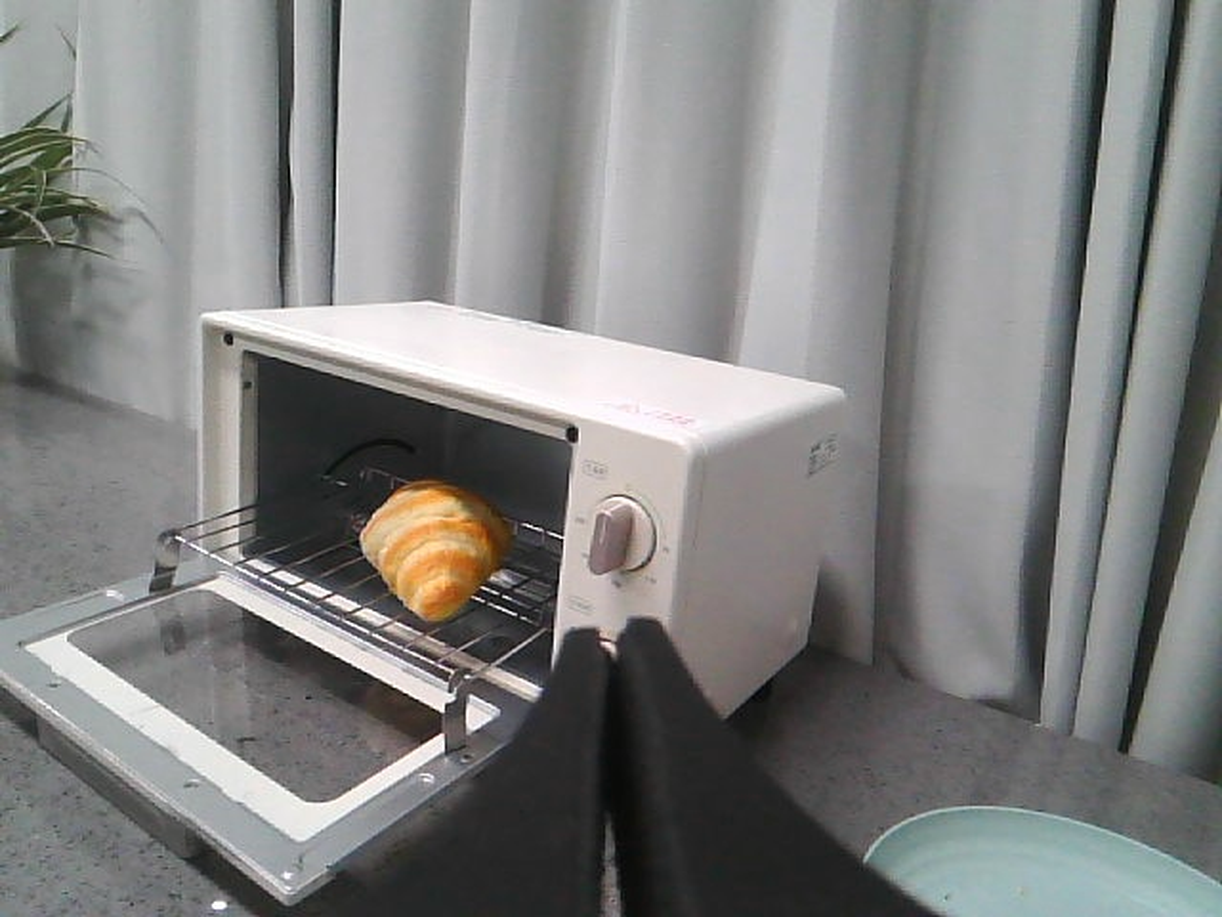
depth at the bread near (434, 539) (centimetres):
51
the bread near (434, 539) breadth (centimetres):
7
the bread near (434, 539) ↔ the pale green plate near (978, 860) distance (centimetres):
32
